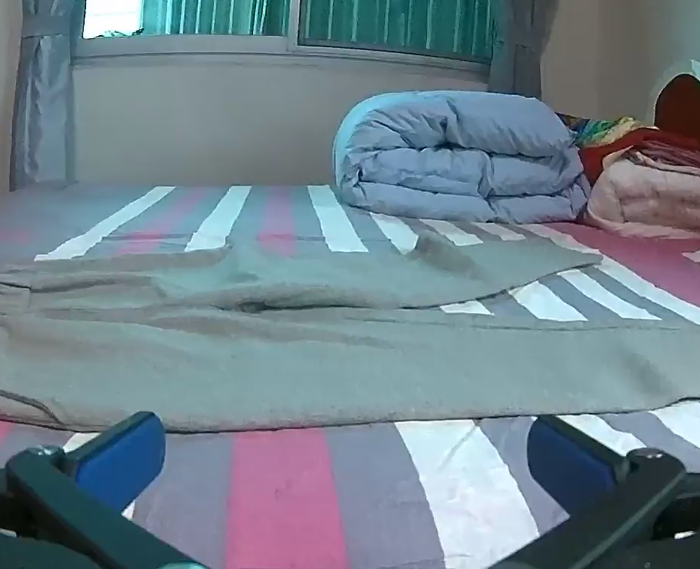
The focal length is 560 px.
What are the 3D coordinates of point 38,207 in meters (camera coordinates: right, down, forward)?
(-0.652, -0.163, 1.040)

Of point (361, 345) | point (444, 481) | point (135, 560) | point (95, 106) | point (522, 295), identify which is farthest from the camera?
point (95, 106)

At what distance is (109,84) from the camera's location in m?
1.740

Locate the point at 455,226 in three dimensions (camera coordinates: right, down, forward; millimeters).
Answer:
(200, -110, 1052)

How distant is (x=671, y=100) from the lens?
1.504m

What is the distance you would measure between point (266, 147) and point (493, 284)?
1.392m

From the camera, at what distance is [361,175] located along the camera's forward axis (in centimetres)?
111.7

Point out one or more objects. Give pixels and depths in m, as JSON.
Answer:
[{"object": "pink folded blanket", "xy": [670, 198], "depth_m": 1.097}, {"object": "striped bed sheet", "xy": [288, 498], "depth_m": 0.273}, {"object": "folded blue duvet", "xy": [460, 160], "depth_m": 1.125}]

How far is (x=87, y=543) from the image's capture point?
0.066 meters

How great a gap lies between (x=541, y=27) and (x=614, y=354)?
5.764ft

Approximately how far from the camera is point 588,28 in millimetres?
1962

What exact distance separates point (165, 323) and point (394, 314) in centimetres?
21.9

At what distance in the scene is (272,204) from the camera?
116.9 cm

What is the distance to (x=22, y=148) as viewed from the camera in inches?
62.70

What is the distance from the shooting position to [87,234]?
0.839 meters

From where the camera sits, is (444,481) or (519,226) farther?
(519,226)

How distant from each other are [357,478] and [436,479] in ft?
0.145

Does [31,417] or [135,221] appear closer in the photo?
[31,417]
